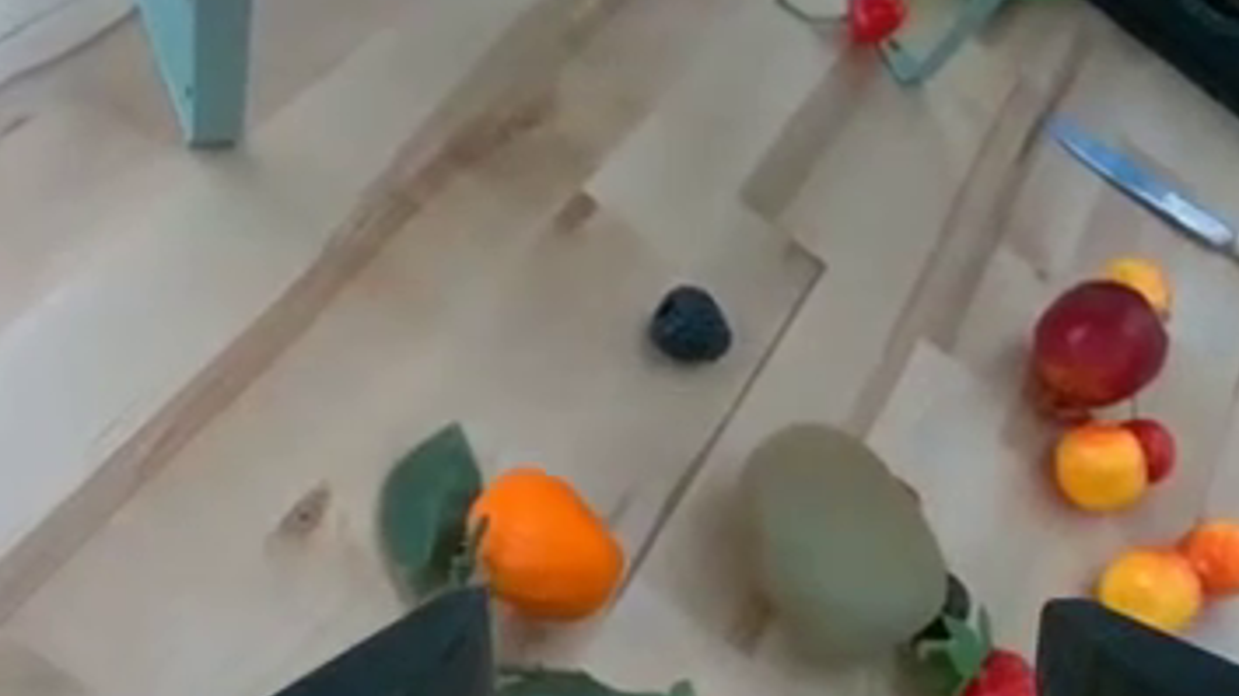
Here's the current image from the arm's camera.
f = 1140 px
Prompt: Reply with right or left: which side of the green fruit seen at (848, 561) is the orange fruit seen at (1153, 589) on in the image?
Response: right

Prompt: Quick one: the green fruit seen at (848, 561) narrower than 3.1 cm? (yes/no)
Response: No.

